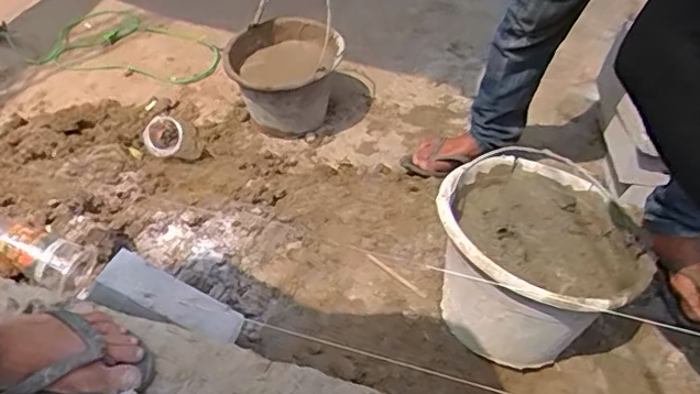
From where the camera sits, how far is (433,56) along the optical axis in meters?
1.80

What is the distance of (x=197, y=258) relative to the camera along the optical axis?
0.95 metres

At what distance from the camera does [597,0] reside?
6.063ft

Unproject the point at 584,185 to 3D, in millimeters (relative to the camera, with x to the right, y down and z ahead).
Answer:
(356, -18, 932)

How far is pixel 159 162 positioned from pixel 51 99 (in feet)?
1.68

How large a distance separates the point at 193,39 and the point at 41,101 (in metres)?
0.44

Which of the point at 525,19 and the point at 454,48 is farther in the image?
the point at 454,48

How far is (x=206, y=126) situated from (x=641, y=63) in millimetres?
1175

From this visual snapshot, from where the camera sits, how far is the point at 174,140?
1.37 metres

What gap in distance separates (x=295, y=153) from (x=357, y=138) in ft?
0.53

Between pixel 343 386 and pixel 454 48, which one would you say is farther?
pixel 454 48

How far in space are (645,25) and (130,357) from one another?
0.63m

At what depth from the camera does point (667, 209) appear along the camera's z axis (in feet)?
3.33

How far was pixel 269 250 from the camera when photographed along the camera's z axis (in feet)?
3.33

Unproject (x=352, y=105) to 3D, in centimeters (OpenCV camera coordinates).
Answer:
(0.7, -24.4, 162.9)

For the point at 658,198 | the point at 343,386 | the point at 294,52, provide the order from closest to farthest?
the point at 343,386 < the point at 658,198 < the point at 294,52

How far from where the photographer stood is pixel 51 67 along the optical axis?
1.71 meters

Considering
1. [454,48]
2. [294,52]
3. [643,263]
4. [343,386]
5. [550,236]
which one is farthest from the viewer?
[454,48]

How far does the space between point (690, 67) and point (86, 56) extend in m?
1.62

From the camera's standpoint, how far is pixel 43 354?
65.1 cm

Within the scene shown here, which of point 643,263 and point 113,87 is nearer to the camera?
point 643,263

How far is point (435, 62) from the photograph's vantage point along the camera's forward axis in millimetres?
1767

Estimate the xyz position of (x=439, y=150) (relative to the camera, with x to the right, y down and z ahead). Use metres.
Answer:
(0.201, -0.105, 1.377)
